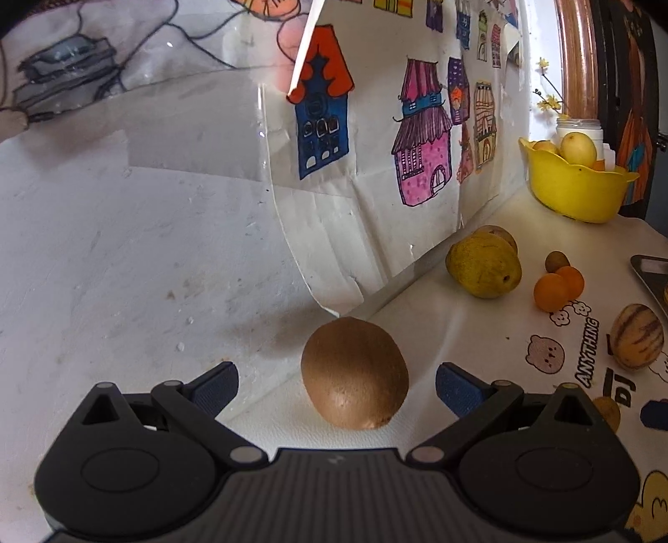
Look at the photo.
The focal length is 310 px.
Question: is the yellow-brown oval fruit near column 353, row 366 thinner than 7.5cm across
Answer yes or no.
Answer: Yes

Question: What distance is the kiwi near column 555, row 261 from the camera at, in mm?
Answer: 255

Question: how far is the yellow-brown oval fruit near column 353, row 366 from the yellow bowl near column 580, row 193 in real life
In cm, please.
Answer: 42.3

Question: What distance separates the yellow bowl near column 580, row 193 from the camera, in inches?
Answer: 12.8

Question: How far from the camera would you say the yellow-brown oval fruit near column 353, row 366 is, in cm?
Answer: 14.5

